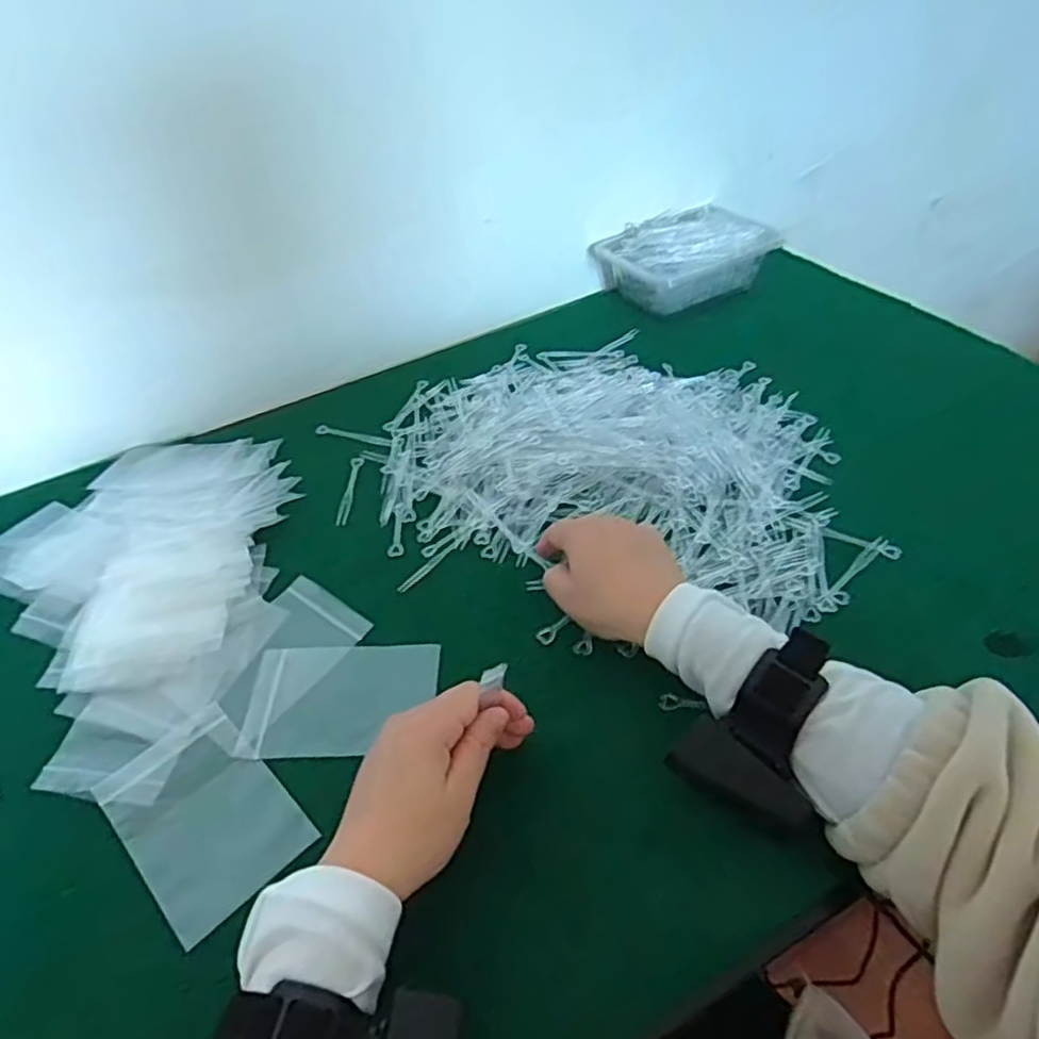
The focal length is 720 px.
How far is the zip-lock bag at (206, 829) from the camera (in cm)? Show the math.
Edges: (146, 748), (255, 894)
Real size ≈ 10.6 cm
Apparent size = √((255 − 146)² + (894 − 748)²) = 182 px
Distance from the camera = focal length × real size / apparent size = 720 × 10.6 / 182 = 41.9 cm
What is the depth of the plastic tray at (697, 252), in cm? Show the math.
Edges: (607, 286), (774, 228)
Real size ≈ 19.7 cm
Apparent size = √((774 − 607)² + (286 − 228)²) = 177 px
Distance from the camera = focal length × real size / apparent size = 720 × 19.7 / 177 = 80.1 cm
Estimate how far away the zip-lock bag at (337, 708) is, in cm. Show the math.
Edges: (248, 699), (435, 694)
Real size ≈ 12.2 cm
Apparent size = √((435 − 248)² + (699 − 694)²) = 187 px
Distance from the camera = focal length × real size / apparent size = 720 × 12.2 / 187 = 47.0 cm
